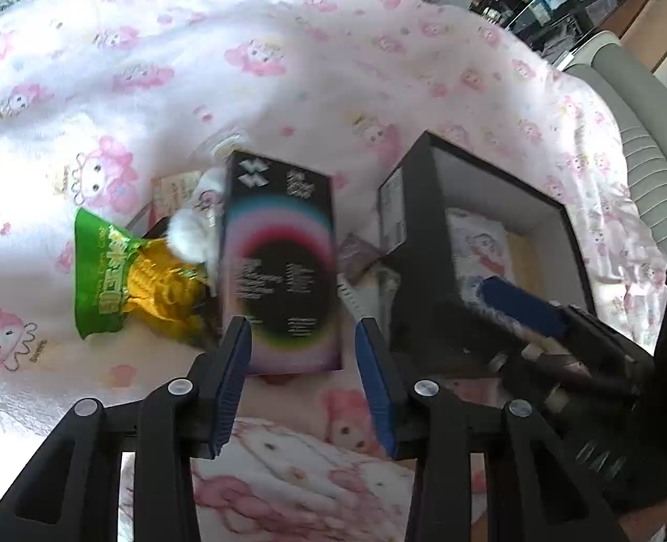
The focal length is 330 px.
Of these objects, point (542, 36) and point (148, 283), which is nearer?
point (148, 283)

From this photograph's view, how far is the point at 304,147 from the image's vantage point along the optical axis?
36.2cm

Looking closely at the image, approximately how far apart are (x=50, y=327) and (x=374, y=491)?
0.261 metres

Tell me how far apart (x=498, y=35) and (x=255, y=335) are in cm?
103.2

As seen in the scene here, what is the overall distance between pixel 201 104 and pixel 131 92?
0.089 metres

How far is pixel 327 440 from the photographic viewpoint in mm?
247

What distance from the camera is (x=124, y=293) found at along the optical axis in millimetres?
212

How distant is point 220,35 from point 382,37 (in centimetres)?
43.3

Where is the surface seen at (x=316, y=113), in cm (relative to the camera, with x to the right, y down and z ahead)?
(-1.9, -20.6, 39.0)

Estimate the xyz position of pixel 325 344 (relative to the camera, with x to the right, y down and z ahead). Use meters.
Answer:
(-0.006, 0.060, 0.261)

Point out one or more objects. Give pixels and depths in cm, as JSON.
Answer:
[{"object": "tall black box", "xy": [284, 264], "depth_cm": 25.6}, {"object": "white fluffy toy", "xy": [197, 230], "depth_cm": 22.9}, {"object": "open black container", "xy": [505, 218], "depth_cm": 43.9}, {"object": "pink patterned blanket", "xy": [197, 58], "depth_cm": 33.8}]

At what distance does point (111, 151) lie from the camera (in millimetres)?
251

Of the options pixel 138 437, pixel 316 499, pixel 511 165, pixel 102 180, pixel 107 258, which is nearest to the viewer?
pixel 138 437

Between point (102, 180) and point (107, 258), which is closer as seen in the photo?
point (107, 258)

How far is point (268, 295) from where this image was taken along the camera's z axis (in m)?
0.241

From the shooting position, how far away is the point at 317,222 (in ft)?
0.937

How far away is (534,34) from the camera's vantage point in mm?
1367

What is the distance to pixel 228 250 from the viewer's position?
0.757 feet
